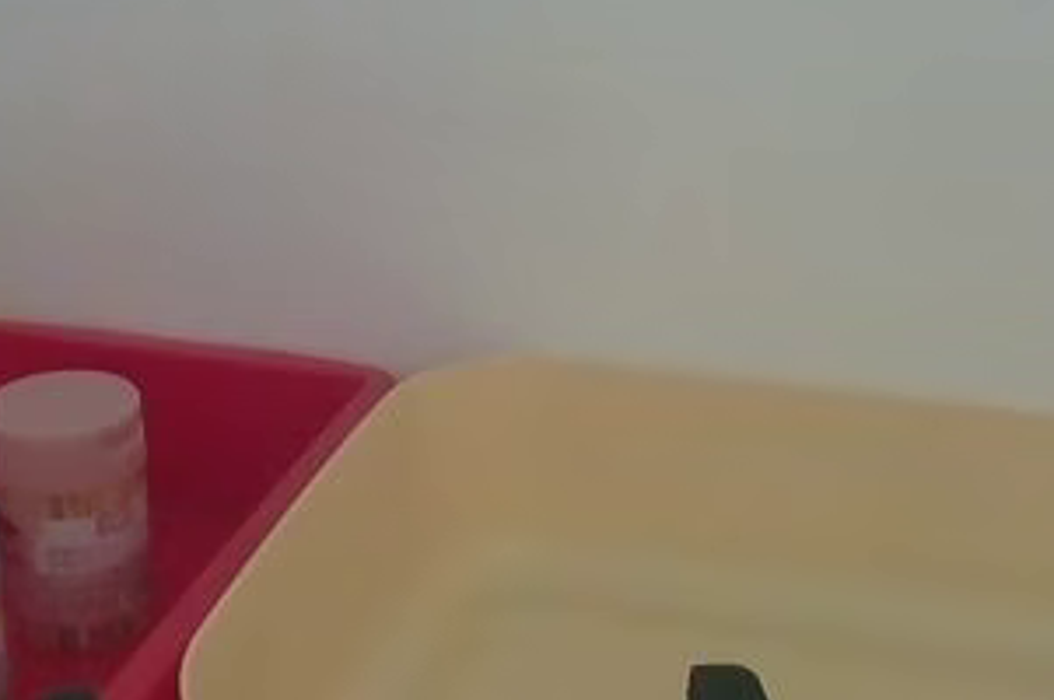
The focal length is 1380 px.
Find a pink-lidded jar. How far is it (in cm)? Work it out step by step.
Pixel: (68, 446)
Opposite edges: (57, 372), (85, 650)
Size in the image = √((85 - 57)² + (650 - 372)²) = 279 px
Physical size ≈ 8.9 cm
Distance from the camera = focal length × physical size / size in the image = 1380 × 8.9 / 279 = 44.0 cm
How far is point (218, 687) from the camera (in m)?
0.327
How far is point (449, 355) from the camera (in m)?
0.496
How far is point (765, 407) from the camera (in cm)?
45.3
